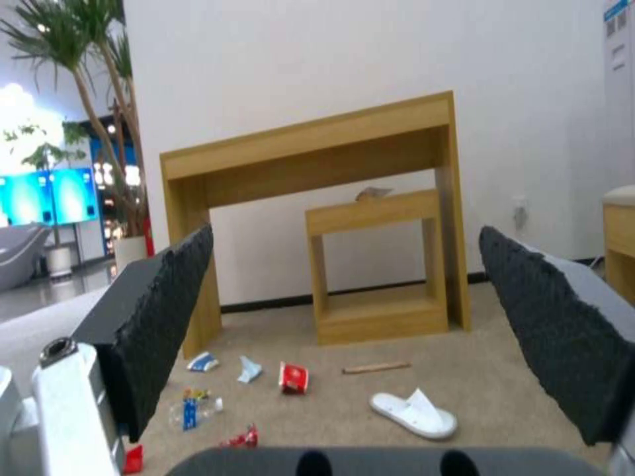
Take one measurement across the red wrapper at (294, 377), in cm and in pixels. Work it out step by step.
Real span ~ 10.5 cm
Edge pixels: (279, 376), (308, 379)
Span in pixels = sqrt((308 - 279)**2 + (379 - 376)**2) = 29 px
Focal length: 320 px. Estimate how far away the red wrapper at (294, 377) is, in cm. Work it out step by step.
Distance = focal length * real span / span in pixels = 320 * 10.5 / 29 = 115.9 cm
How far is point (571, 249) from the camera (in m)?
1.868
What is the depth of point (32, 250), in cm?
592.2
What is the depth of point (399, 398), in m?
1.009
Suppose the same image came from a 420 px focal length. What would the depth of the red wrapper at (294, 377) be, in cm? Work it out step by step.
Distance = focal length * real span / span in pixels = 420 * 10.5 / 29 = 152.1 cm
